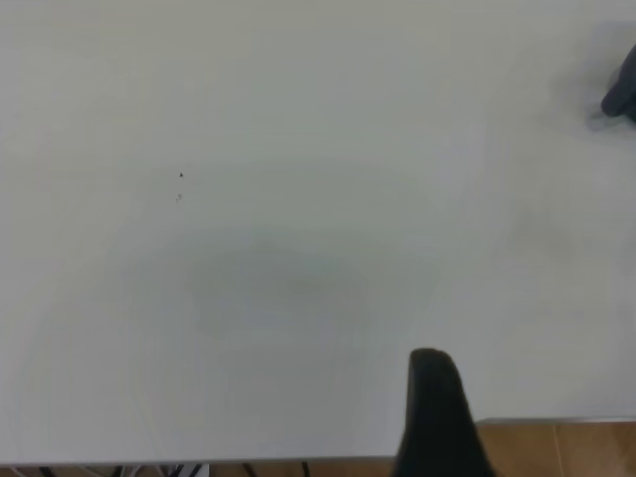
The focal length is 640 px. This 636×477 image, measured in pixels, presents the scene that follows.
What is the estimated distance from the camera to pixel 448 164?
56.7 centimetres

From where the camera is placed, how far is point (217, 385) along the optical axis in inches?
18.85

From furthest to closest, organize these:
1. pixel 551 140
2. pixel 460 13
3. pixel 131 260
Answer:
pixel 460 13 > pixel 551 140 > pixel 131 260

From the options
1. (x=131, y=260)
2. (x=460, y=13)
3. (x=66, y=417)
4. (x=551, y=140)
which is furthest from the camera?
(x=460, y=13)

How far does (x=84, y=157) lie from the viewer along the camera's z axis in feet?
1.860

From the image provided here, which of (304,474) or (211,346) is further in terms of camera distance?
(304,474)

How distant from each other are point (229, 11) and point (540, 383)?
1.483ft

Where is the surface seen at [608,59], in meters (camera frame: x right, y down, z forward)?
(0.279, -0.172, 0.619)

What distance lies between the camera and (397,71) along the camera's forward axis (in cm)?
61.2

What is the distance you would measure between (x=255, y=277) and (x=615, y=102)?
34.1 centimetres

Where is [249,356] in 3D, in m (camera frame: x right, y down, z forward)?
(-0.053, 0.091, 0.489)

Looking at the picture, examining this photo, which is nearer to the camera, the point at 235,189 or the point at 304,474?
the point at 235,189

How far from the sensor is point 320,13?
0.644 meters

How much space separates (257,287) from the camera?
20.22 inches

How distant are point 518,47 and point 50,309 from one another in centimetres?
48.6

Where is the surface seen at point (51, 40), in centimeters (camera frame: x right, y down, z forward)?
(-25.6, -19.1, 62.6)

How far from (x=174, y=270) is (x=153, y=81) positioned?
0.642 feet

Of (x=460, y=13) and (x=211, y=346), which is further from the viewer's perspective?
(x=460, y=13)

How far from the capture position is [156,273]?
0.519 metres

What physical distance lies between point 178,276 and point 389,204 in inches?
7.37

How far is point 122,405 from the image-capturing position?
0.472 metres

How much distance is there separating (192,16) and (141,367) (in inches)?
13.93

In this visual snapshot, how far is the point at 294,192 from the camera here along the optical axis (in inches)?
21.77
